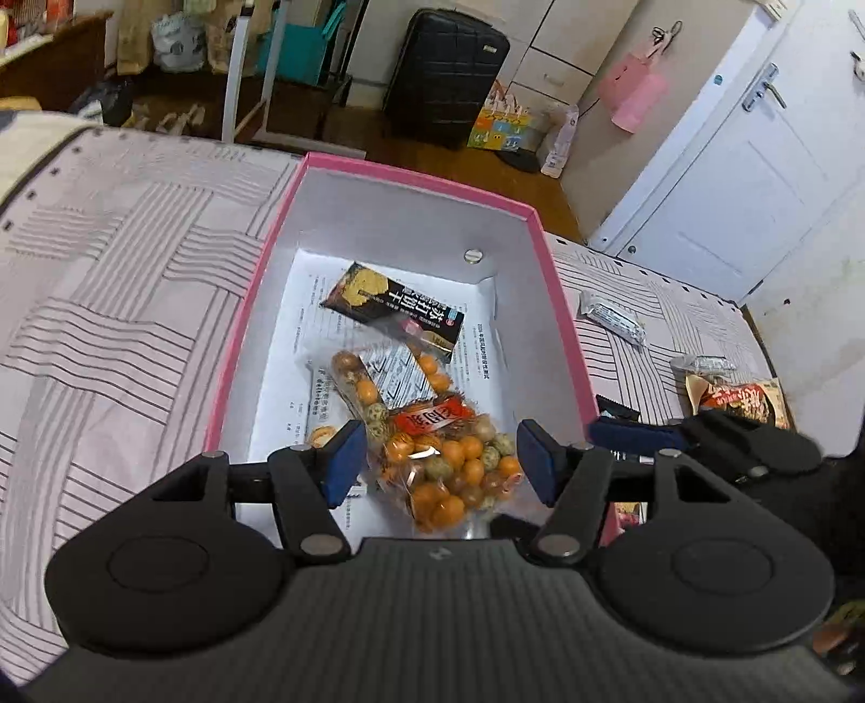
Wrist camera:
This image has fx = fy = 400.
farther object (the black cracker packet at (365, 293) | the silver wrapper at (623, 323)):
The silver wrapper.
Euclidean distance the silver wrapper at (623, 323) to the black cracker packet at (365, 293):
29.4cm.
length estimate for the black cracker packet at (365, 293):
11.6cm.
